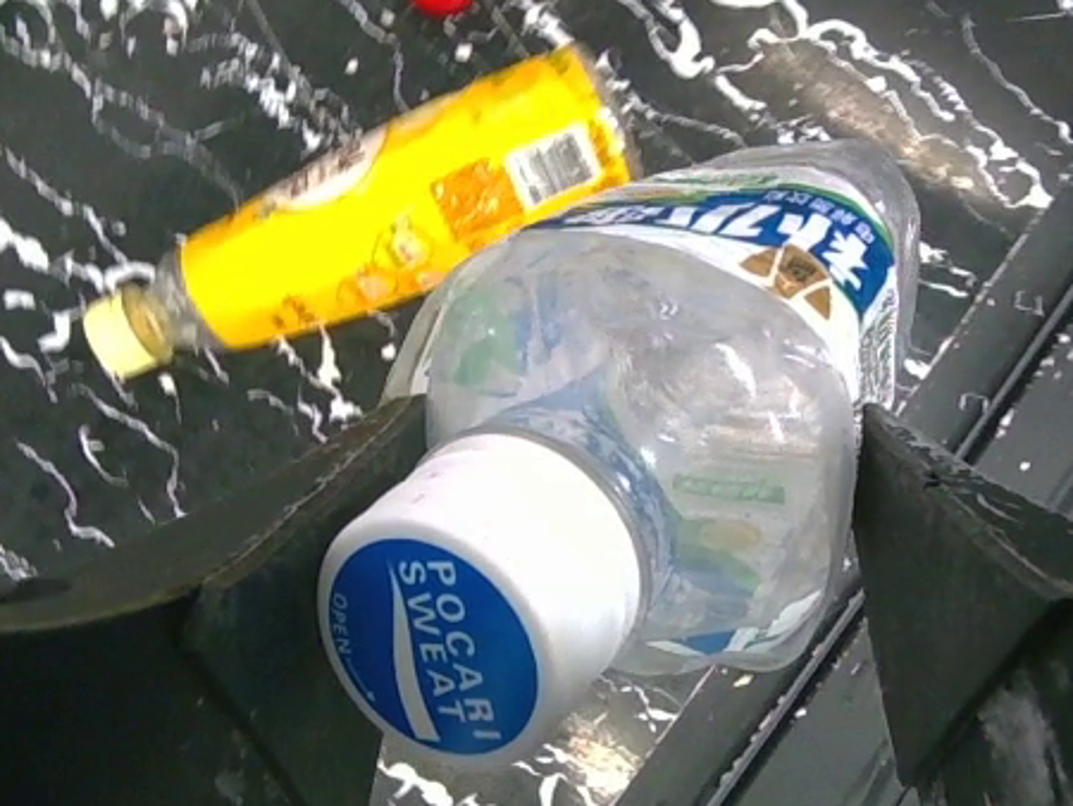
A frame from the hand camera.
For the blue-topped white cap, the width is 35 mm.
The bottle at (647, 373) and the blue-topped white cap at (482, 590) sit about 36 mm from each other.
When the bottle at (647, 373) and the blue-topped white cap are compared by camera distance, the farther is the bottle.
